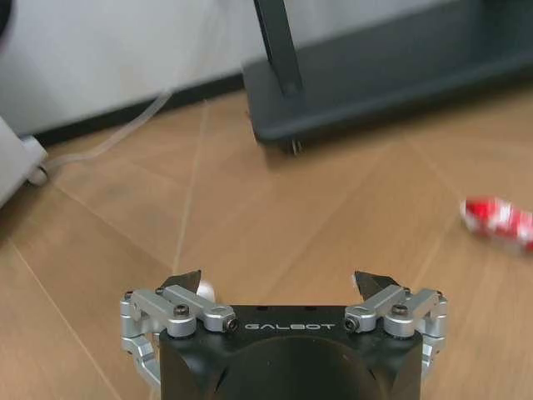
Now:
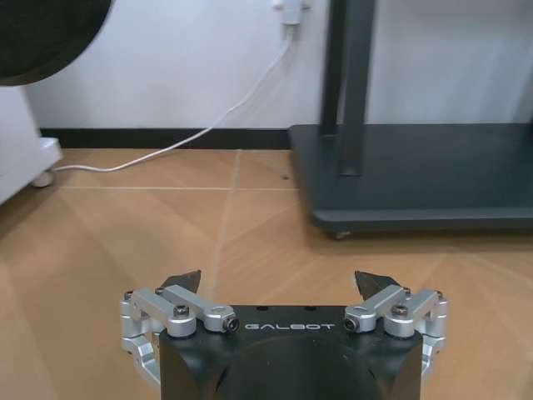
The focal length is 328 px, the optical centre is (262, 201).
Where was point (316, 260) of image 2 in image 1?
[275, 177]
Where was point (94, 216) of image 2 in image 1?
[87, 194]
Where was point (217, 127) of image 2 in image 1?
[180, 85]
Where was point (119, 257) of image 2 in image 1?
[110, 219]
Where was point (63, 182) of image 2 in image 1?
[57, 175]
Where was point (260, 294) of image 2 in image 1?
[227, 217]
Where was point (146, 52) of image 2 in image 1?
[90, 32]
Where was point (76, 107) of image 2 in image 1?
[50, 106]
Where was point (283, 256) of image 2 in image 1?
[247, 181]
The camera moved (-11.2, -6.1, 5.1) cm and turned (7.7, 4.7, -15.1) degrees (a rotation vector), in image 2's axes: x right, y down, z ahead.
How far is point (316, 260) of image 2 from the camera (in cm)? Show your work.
Same point in image 1: (275, 177)
Lens distortion: small
Corrected for the turn = (275, 177) rotated by (-7.7, -4.7, 15.1) degrees = (248, 221)
Parallax in x = 248 - 316 = -68 px
Pixels from centre = 248 - 262 = -14 px
Depth = (focal length * move right - pixels from centre * move ahead) / parallax = (328 * (-11.2) - (-14) * 5.1) / (-68) = (-3673.6 - (-71.4)) / (-68) = -3602.2 / (-68) = 53.0 cm
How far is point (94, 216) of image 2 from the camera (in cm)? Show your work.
Same point in image 1: (87, 194)
Lens distortion: small
Corrected for the turn = (87, 194) rotated by (-7.7, -4.7, 15.1) degrees = (54, 187)
Parallax in x = 54 - 94 = -40 px
Pixels from centre = 54 - 262 = -208 px
Depth = (focal length * move right - pixels from centre * move ahead) / parallax = (328 * (-11.2) - (-208) * 5.1) / (-40) = (-3673.6 - (-1060.8)) / (-40) = -2612.8 / (-40) = 65.3 cm
